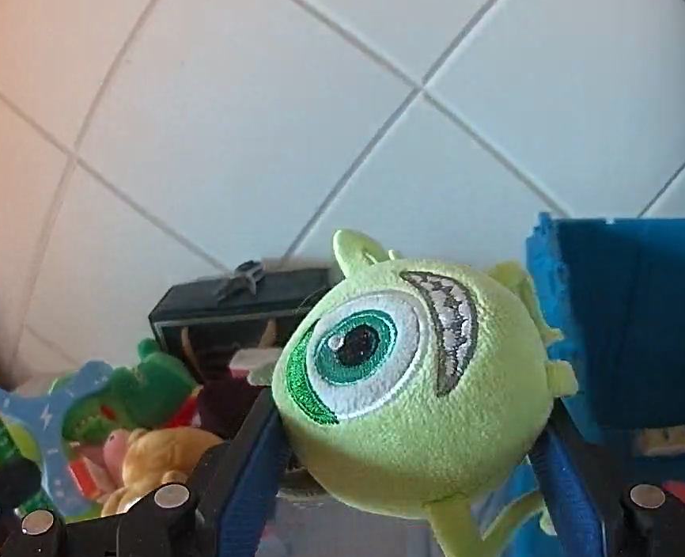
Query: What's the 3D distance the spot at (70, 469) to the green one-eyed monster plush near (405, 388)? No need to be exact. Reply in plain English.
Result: Straight-line distance, the spot at (70, 469) to the green one-eyed monster plush near (405, 388): 55 cm.
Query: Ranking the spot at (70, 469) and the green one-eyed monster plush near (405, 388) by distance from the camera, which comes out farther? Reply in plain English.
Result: Of the spot at (70, 469) and the green one-eyed monster plush near (405, 388), the more remote from the camera is the spot at (70, 469).
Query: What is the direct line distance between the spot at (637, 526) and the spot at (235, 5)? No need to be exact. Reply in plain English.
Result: Measured in 3D, the distance from the spot at (637, 526) to the spot at (235, 5) is 73 cm.
